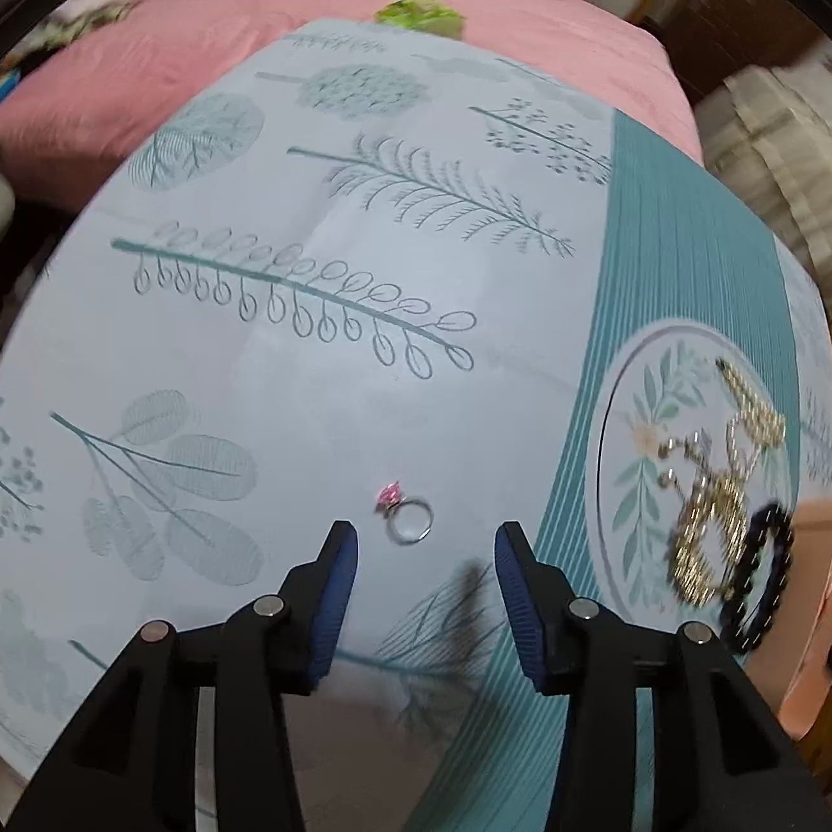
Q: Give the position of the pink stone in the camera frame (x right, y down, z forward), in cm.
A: (-0.5, 3.0, 14.3)
